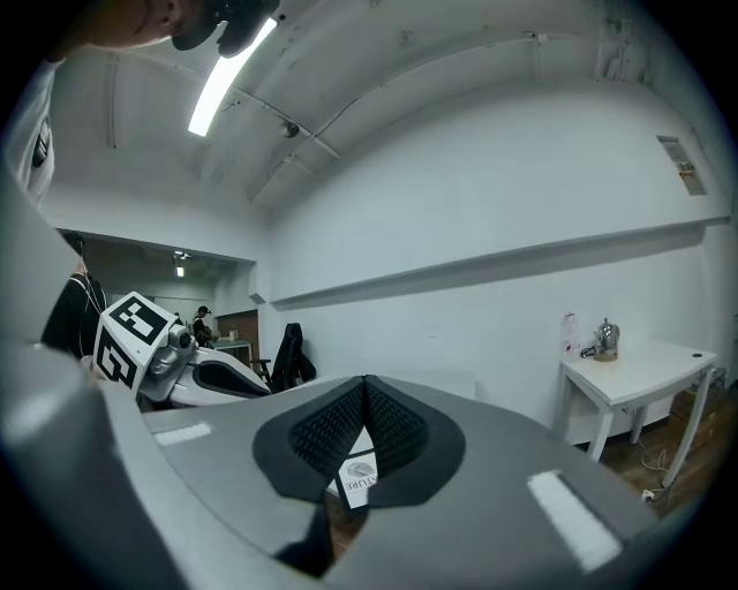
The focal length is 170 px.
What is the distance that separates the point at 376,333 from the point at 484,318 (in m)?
0.862

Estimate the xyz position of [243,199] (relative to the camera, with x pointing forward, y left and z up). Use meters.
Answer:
(2.230, 2.040, 1.475)

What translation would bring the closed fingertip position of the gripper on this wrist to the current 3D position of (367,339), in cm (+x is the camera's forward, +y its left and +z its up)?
(143.4, 3.5, -37.1)

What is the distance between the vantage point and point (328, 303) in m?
1.855

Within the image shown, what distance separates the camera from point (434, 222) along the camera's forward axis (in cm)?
113.3

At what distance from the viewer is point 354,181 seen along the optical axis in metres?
1.592

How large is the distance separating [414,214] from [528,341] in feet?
3.840

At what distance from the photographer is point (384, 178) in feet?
4.578

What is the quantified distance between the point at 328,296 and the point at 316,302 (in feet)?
0.668

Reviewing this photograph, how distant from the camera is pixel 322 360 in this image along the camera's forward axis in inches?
72.86

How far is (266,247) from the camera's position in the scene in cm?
255.9

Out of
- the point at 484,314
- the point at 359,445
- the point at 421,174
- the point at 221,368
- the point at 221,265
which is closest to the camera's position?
the point at 221,368

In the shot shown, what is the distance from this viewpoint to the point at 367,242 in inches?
56.72

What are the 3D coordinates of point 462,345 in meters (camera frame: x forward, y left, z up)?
(1.100, -0.627, -0.365)

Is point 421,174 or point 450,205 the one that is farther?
point 421,174

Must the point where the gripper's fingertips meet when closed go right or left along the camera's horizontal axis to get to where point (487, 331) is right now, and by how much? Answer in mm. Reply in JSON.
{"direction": "right", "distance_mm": 769}

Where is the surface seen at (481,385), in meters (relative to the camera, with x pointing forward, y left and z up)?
(0.996, -0.746, -0.636)

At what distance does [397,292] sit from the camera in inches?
55.58

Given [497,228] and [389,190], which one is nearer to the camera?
[497,228]

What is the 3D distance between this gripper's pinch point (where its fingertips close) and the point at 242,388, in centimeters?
16.8

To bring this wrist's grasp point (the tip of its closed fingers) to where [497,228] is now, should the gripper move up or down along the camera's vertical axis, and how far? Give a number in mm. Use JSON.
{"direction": "up", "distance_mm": 443}

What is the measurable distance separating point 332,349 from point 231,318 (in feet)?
14.258

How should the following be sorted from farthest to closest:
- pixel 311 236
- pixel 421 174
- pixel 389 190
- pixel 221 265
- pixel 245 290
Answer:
pixel 221 265
pixel 245 290
pixel 311 236
pixel 389 190
pixel 421 174

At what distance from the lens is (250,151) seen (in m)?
1.588

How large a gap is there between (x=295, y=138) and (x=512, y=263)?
249.4 cm

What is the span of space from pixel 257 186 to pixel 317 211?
138.1cm

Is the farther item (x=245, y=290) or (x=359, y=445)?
(x=245, y=290)
